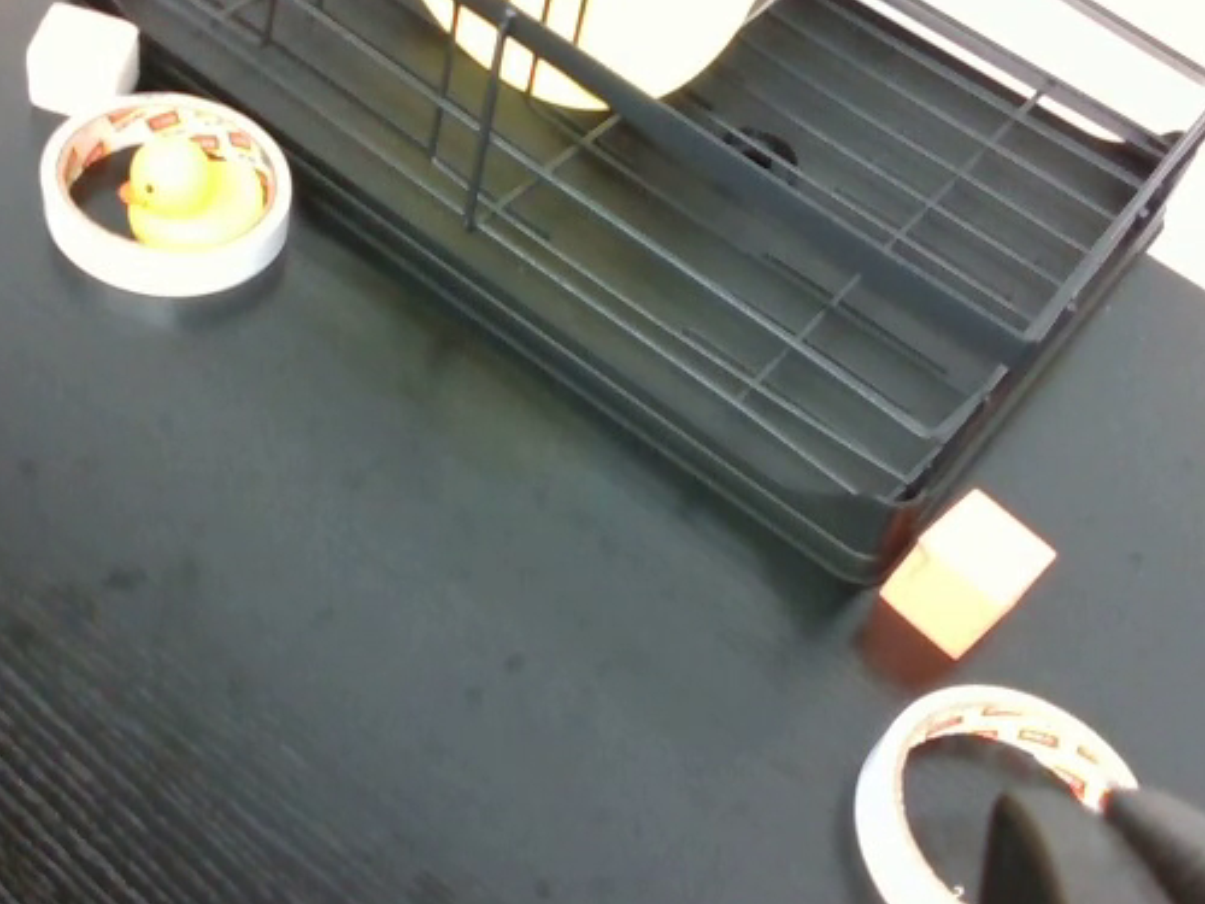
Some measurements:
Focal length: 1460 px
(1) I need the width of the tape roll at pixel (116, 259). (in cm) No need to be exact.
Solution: 9 cm
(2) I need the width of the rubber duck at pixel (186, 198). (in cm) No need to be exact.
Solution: 5 cm
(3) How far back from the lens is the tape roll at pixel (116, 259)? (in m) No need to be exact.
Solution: 0.54 m
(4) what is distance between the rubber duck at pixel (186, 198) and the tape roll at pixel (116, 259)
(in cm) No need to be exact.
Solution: 3 cm
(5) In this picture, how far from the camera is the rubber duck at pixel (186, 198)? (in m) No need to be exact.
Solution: 0.54 m
